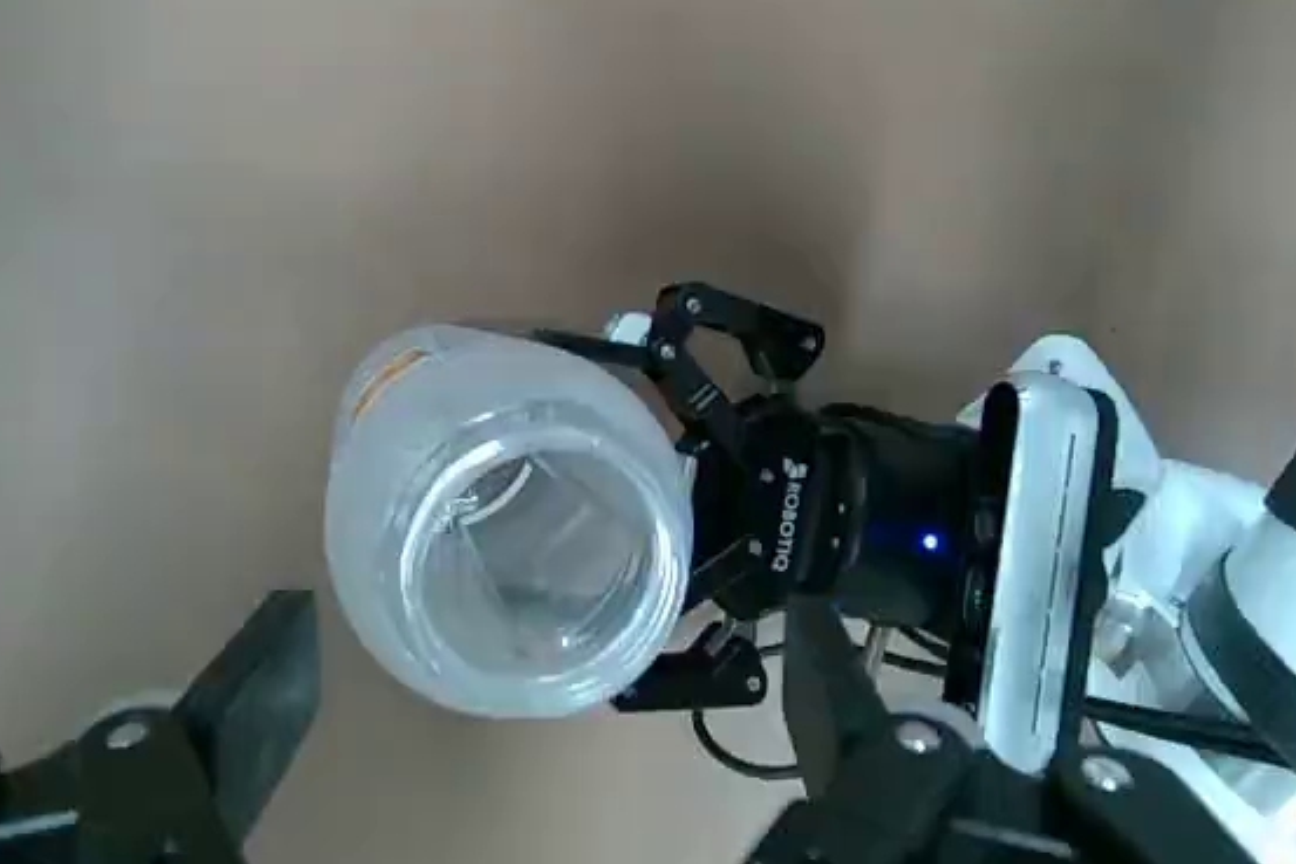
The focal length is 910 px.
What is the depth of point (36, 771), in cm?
10.3
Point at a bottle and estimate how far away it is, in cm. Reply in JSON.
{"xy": [509, 520], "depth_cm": 25.3}
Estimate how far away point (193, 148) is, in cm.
37.9
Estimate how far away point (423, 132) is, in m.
0.405
